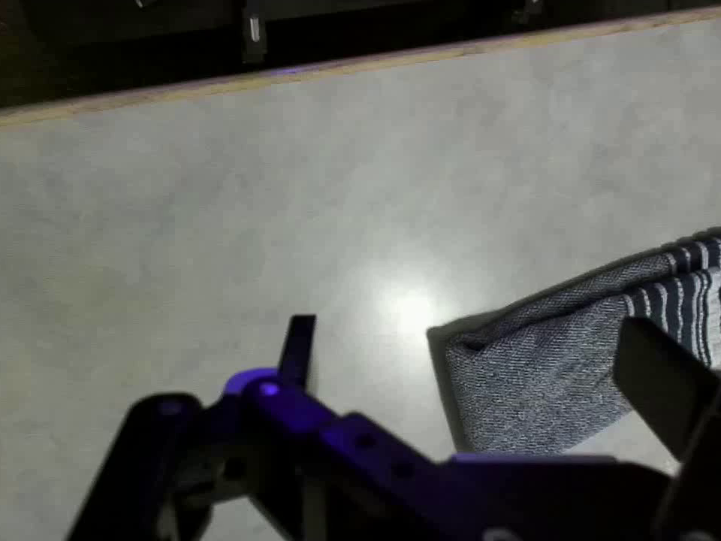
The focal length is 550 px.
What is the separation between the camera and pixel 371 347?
53.2cm

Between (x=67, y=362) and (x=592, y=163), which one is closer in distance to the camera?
(x=67, y=362)

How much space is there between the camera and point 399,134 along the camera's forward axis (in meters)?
0.487

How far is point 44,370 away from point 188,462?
1.426 feet

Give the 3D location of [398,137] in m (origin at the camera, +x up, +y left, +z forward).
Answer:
(0.118, -0.034, 0.487)

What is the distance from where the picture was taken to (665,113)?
54.6 cm

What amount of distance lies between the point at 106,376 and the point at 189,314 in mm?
88

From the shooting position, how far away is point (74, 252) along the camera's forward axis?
0.448 m

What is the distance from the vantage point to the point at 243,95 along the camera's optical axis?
0.448 m

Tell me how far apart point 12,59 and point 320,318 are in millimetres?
945

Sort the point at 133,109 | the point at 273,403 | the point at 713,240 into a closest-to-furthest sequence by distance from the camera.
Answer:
1. the point at 273,403
2. the point at 133,109
3. the point at 713,240

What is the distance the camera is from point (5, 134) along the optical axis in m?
0.417

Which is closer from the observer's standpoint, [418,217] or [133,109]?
[133,109]

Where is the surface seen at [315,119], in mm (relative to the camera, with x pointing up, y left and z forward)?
(127, 38, 466)

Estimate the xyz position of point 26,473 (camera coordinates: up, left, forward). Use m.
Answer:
(-0.176, 0.289, 0.482)

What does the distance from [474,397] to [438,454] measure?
0.098m

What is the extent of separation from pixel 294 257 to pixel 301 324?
0.348 m

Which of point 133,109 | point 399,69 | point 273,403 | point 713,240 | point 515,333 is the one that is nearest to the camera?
point 273,403

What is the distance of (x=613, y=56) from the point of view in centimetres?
51.7

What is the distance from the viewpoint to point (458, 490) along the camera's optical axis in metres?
0.077

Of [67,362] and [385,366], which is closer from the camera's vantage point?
[67,362]

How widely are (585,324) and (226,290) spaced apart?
345 millimetres

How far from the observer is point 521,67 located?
0.498 meters
